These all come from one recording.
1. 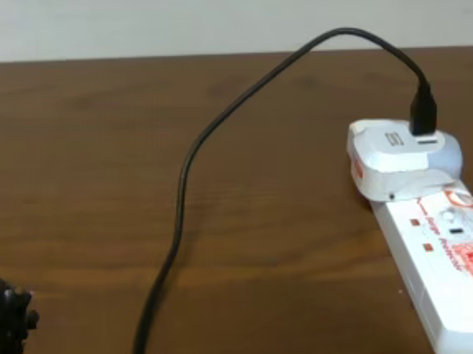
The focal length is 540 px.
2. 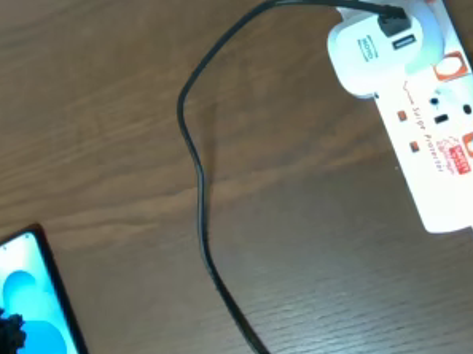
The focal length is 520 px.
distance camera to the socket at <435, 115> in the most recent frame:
0.337 m.
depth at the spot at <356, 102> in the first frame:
0.514 m.
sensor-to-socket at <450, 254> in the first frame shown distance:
0.305 m.
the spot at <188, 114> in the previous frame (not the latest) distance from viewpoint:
0.504 m.
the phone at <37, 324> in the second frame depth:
0.469 m.
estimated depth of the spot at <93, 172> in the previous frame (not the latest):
0.432 m.
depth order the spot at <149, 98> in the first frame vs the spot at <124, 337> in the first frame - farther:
The spot at <149, 98> in the first frame.
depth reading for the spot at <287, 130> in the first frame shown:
0.477 m.
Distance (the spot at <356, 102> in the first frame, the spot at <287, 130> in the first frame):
0.087 m.
